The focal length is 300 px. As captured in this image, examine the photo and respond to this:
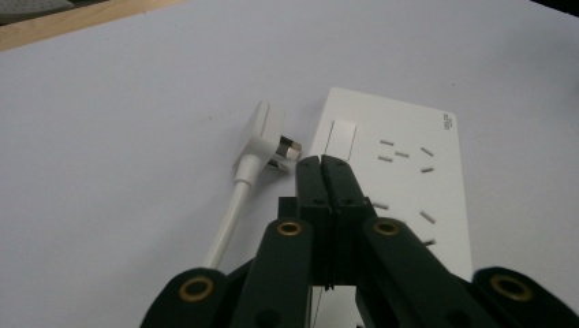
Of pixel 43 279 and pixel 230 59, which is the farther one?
pixel 230 59

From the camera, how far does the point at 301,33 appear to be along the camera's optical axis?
0.292m

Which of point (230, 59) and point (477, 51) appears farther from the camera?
point (477, 51)

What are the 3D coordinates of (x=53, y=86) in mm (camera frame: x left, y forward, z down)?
(180, 225, -59)

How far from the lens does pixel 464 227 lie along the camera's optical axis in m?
0.142

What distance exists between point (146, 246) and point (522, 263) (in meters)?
0.199

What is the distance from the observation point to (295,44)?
10.96 inches

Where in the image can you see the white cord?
(224, 228)

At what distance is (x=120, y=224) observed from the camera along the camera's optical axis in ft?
0.522

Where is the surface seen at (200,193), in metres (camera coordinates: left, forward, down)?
(0.053, 0.174, 0.017)

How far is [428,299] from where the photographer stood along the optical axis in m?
0.051

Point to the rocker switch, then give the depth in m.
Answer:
[340,138], 0.172 m

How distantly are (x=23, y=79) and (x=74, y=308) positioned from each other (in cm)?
19.4

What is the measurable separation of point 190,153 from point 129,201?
0.150ft

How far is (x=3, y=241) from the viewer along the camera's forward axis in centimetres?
15.1

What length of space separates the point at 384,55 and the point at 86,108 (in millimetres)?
251

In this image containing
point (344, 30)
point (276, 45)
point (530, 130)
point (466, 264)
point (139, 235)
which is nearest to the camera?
point (466, 264)

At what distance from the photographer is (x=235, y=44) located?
27.3cm

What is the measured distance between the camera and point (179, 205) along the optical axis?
0.552ft
